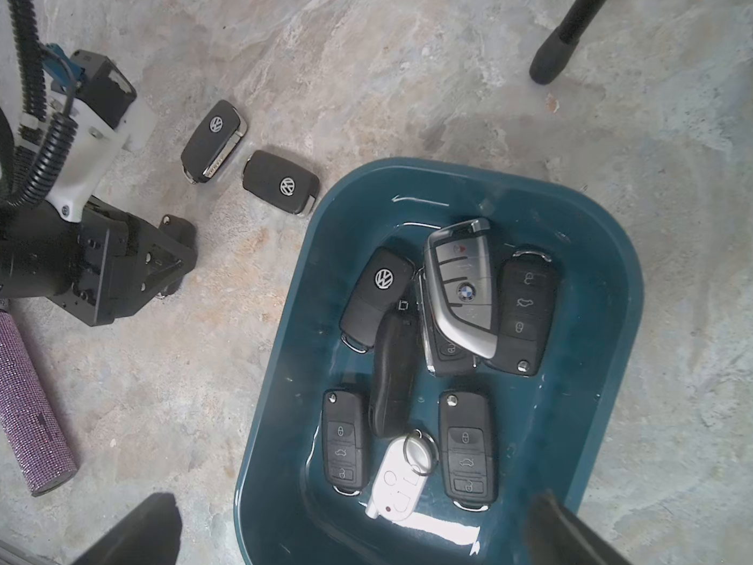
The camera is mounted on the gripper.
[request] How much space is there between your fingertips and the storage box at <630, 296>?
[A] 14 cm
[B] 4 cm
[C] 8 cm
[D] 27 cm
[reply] A
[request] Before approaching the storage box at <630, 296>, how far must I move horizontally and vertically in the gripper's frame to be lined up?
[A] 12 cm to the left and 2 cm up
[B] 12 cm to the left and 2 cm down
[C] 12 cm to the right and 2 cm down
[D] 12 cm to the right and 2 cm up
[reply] D
